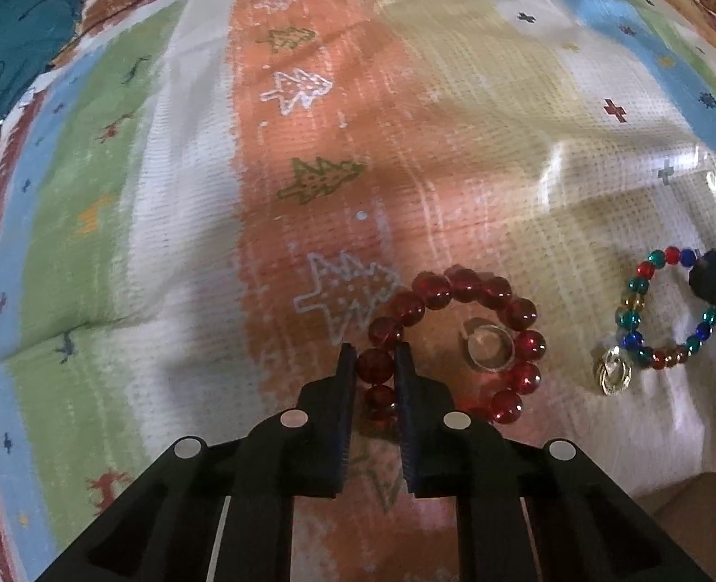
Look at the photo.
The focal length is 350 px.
Q1. If you stretched a string from the striped cloth at (424, 98) straight to the point at (204, 242), how long would it be?
Options: 3.5 inches | 5.4 inches | 8.3 inches | 12.8 inches
A1. 5.4 inches

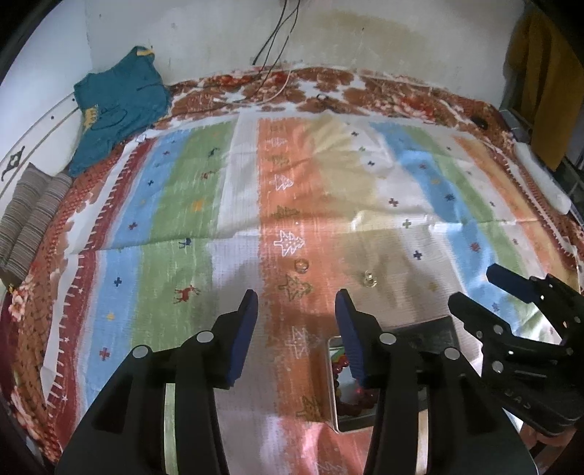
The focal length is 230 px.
Q2. If you stretched a string from the tin at (334, 409) straight to the point at (358, 167), how long would it be?
Options: 7.6 inches | 33.7 inches | 3.6 inches | 16.0 inches
A2. 16.0 inches

